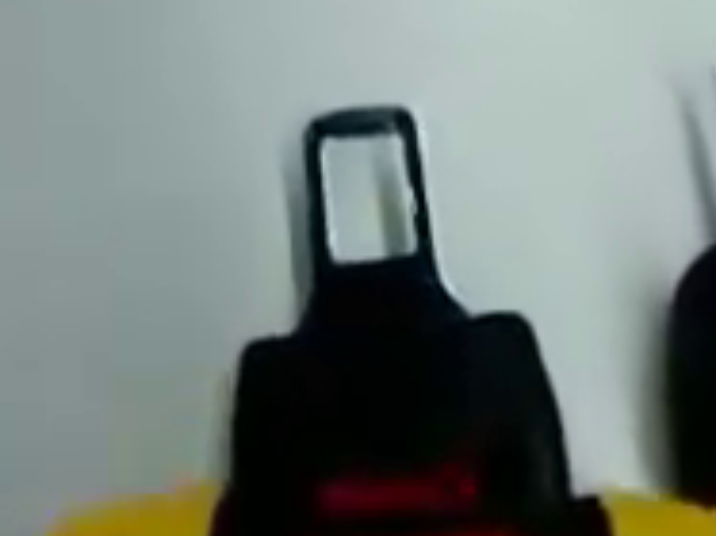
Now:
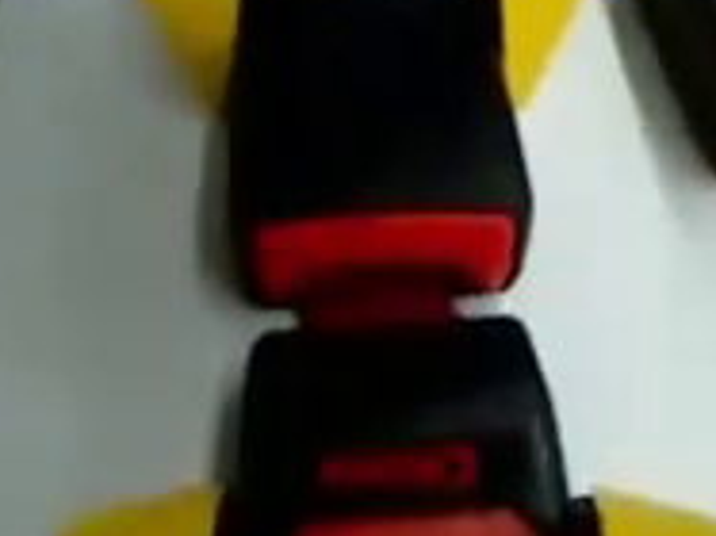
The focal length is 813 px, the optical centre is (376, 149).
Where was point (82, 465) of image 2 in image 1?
out of view
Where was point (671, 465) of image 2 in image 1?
out of view
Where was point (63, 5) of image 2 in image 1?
out of view
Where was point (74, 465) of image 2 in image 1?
out of view
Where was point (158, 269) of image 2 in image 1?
out of view
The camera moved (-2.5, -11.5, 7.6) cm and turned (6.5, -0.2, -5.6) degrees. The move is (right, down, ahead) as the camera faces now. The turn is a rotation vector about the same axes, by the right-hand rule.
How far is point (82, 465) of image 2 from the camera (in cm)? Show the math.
In image 1: out of view, so can't triangulate
Depth by eye ≈ 13.4 cm
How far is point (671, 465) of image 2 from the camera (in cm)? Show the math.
In image 1: out of view, so can't triangulate
Depth by eye ≈ 13.6 cm
